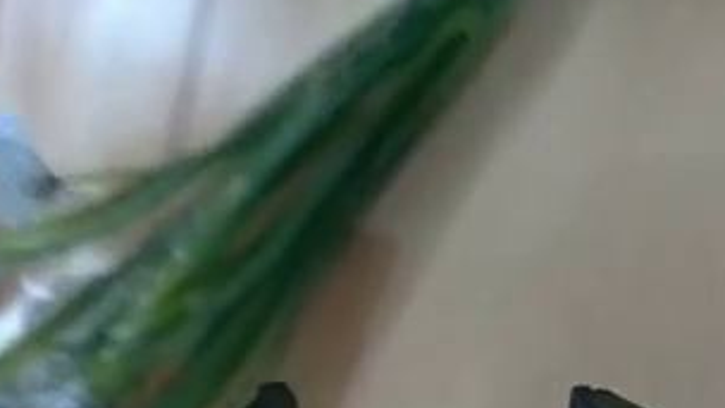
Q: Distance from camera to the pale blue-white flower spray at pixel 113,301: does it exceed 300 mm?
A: no
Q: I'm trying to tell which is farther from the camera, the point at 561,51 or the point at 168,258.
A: point at 168,258
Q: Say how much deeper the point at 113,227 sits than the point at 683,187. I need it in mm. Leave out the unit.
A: 52
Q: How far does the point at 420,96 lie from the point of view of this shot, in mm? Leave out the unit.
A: 154
